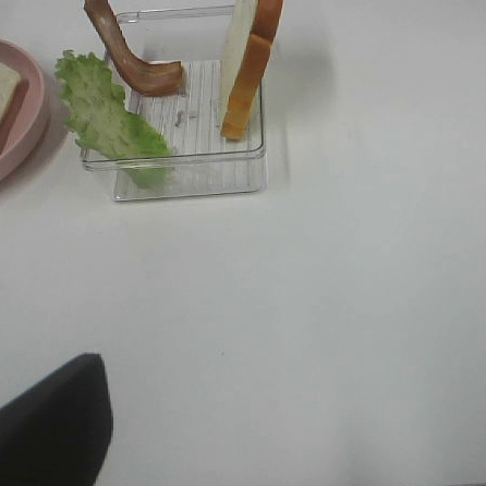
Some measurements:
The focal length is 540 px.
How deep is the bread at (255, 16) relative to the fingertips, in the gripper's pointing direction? 30 cm forward.
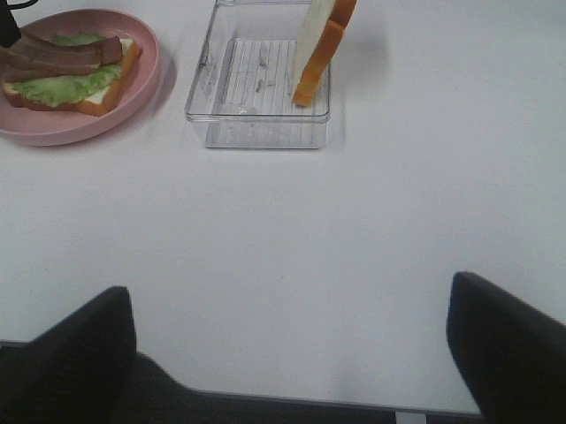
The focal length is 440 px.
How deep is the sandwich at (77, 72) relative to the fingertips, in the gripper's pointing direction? 37 cm forward.
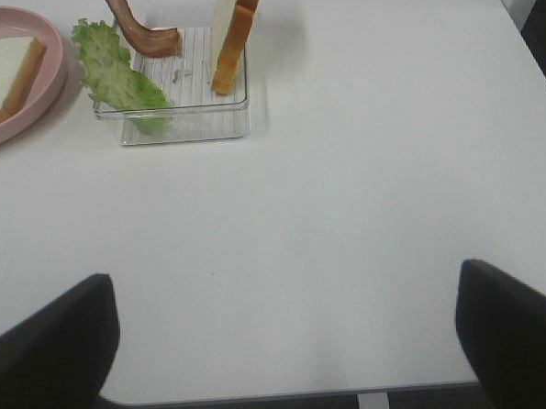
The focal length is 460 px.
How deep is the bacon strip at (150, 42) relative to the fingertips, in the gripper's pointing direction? 41 cm forward.
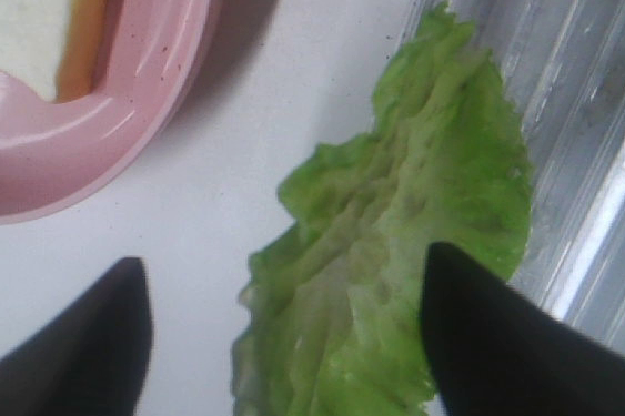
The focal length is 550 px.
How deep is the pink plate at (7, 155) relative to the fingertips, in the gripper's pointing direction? 10 cm forward.
